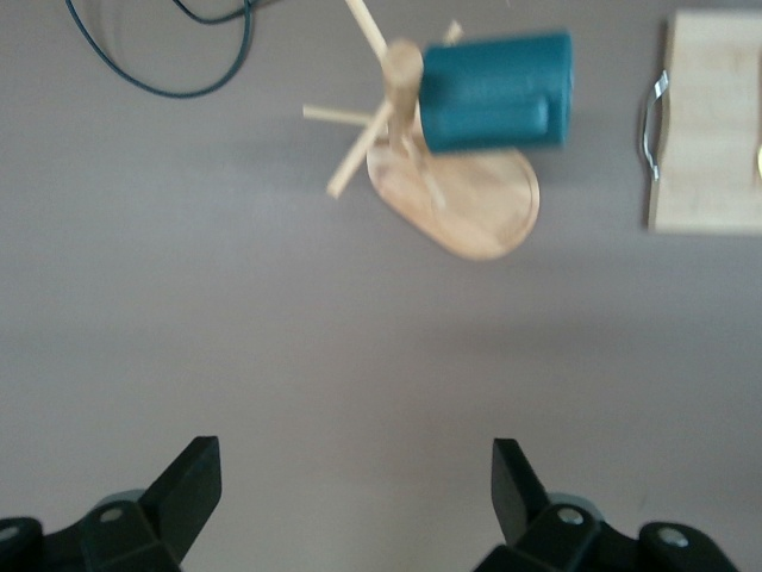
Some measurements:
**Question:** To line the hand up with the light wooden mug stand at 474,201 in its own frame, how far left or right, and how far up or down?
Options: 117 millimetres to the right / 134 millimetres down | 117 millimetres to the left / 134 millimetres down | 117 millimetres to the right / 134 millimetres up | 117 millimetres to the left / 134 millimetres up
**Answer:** 117 millimetres to the right / 134 millimetres up

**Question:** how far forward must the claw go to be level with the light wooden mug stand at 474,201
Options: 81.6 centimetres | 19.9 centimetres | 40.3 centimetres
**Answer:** 40.3 centimetres

